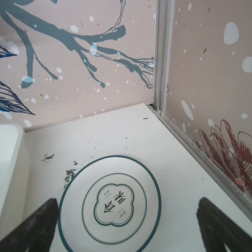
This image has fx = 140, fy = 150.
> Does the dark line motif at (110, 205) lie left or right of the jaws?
left
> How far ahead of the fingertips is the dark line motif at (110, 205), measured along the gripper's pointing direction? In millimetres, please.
approximately 109 mm
